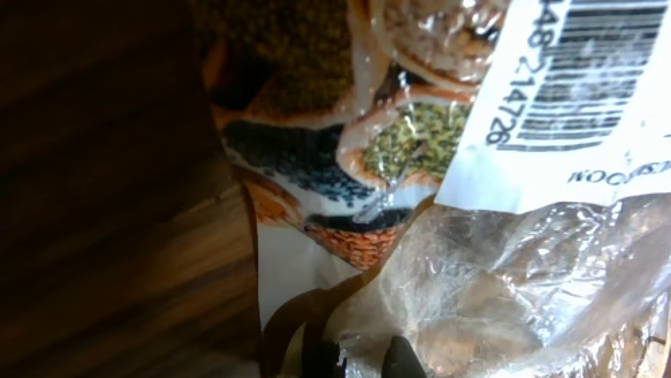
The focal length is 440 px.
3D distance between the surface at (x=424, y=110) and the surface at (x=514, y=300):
7cm
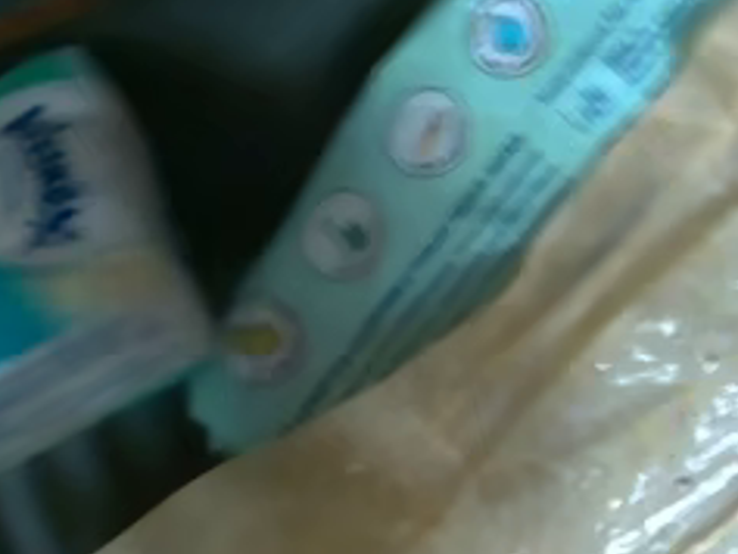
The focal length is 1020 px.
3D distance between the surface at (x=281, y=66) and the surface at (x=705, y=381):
8cm
